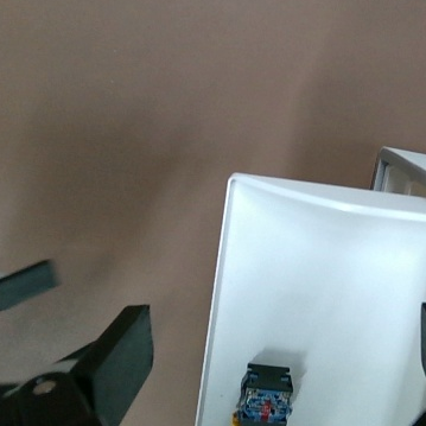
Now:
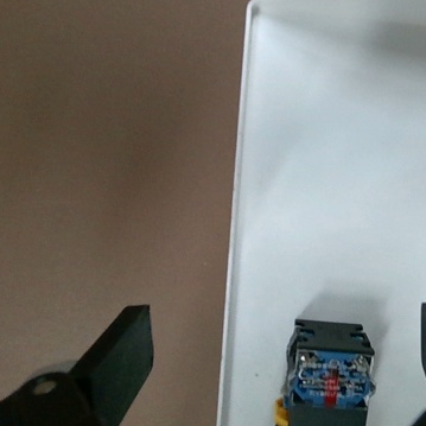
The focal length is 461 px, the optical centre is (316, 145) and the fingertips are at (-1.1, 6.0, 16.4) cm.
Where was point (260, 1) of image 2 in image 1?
[239, 181]
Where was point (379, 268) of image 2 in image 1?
[302, 335]
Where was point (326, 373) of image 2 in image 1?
[263, 402]
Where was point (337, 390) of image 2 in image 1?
[269, 412]
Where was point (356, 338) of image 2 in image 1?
[284, 379]
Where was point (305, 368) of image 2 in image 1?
[250, 398]
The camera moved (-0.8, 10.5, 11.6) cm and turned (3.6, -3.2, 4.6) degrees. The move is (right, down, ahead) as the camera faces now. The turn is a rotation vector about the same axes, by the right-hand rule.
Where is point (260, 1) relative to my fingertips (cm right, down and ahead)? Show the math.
Match in image 1: (239, 181)
Lens distortion: small
Corrected for the turn = (239, 181) rotated by (-3.6, 3.2, -4.6) degrees = (269, 215)
Shift in y = 215 - 1 = 214 px
Pixels from centre = 215 - 145 = 70 px
Depth = (focal length * move down - pixels from centre * move ahead) / shift = (461 * 10.5 - 70 * 11.6) / 214 = (4840.5 - 812) / 214 = 4028.5 / 214 = 18.8 cm
Right of the camera = (x - centre x) * depth / focal length = (260 - 316) * 18.8 / 461 = -2.3 cm
Down from the camera = (y - centre y) * depth / focal length = (1 - 145) * 18.8 / 461 = -5.9 cm
Offset = (right, down, depth) - fingertips = (-2.3, -5.9, 18.8) - (-1.1, 6.0, 16.4) = (-1.2, -11.9, 2.4) cm
Between the fingers? no
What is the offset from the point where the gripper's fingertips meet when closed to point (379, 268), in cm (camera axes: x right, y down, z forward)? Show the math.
Match in image 1: (302, 335)
Lens distortion: small
Corrected for the turn = (302, 335) rotated by (-3.6, 3.2, -4.6) degrees = (345, 369)
Shift in y = 369 - 268 = 101 px
Pixels from centre = 369 - 145 = 224 px
Depth = (focal length * move down - pixels from centre * move ahead) / shift = (461 * 10.5 - 224 * 11.6) / 101 = (4840.5 - 2598.4) / 101 = 2242.1 / 101 = 22.2 cm
Right of the camera = (x - centre x) * depth / focal length = (379 - 316) * 22.2 / 461 = 3.0 cm
Down from the camera = (y - centre y) * depth / focal length = (268 - 145) * 22.2 / 461 = 5.9 cm
Offset = (right, down, depth) - fingertips = (3.0, 5.9, 22.2) - (-1.1, 6.0, 16.4) = (4.1, -0.1, 5.8) cm
Between the fingers? no
